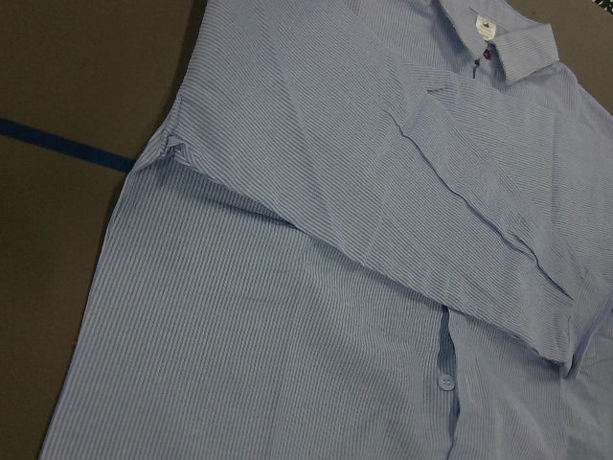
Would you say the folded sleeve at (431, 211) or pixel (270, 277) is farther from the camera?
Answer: The folded sleeve at (431, 211).
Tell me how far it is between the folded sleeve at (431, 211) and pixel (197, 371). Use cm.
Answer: About 23 cm, straight-line.
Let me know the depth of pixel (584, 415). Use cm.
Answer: I'd estimate 41 cm.
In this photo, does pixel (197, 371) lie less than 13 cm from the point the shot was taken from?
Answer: no
